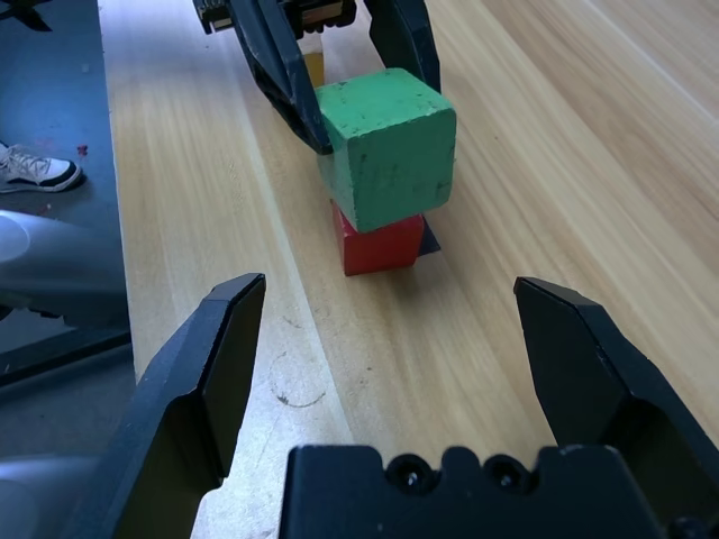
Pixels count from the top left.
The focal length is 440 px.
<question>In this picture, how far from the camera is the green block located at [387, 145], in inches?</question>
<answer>5.6 inches</answer>
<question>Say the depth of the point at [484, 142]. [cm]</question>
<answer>29.4 centimetres</answer>
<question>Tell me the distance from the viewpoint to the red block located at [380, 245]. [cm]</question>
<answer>22.2 centimetres</answer>
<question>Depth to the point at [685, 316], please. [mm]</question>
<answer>230 millimetres</answer>
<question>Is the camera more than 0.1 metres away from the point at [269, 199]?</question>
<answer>yes</answer>
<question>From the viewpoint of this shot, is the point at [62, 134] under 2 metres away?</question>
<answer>yes</answer>
